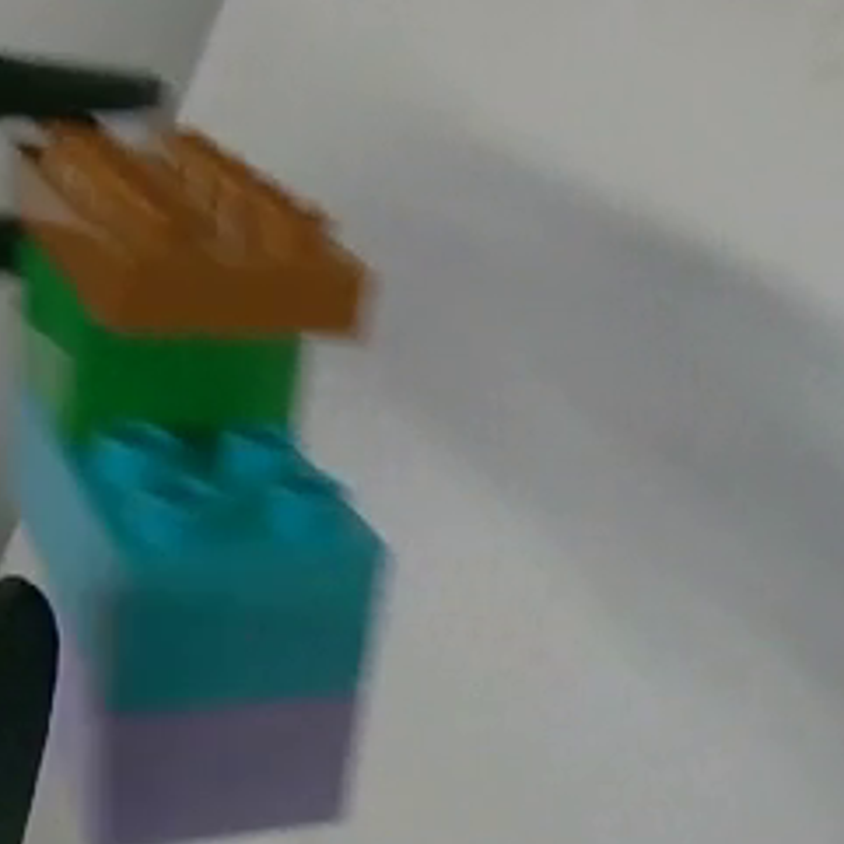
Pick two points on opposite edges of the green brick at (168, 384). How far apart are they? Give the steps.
Actual span ≈ 3.6 cm
Edge pixels: (27, 332), (273, 423)
Apparent span = sqrt((273 - 27)^2 + (423 - 332)^2) = 262 px
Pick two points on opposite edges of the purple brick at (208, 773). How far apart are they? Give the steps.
Actual span ≈ 3.4 cm
Edge pixels: (67, 749), (343, 797)
Apparent span = sqrt((343 - 67)^2 + (797 - 749)^2) = 280 px
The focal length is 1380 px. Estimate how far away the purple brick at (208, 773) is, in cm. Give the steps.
Distance from the camera = focal length * actual span / apparent span = 1380 * 3.4 / 280 = 16.8 cm
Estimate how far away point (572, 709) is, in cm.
39.7
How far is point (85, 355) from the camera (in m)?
0.17
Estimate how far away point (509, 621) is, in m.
0.42
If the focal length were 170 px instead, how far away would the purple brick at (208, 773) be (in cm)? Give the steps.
Distance from the camera = focal length * actual span / apparent span = 170 * 3.4 / 280 = 2.1 cm
